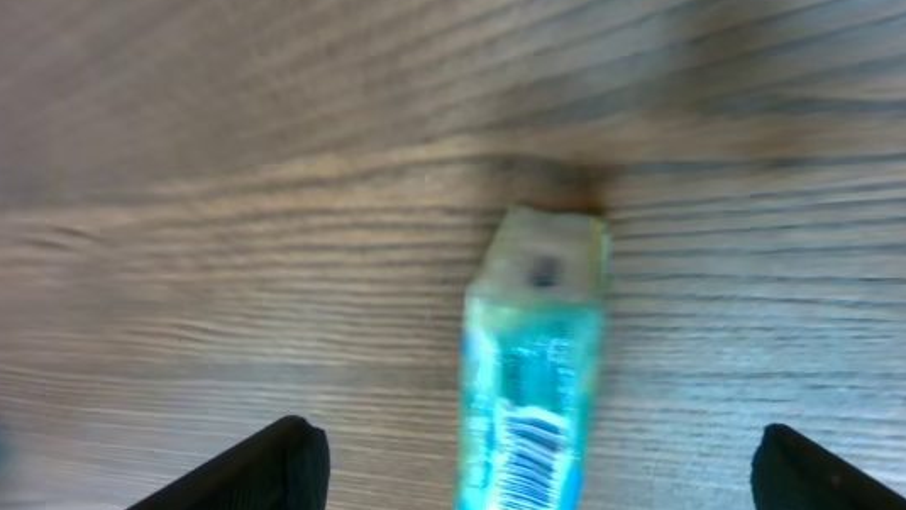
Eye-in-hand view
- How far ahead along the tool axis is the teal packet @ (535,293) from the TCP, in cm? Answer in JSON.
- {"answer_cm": 2.8}
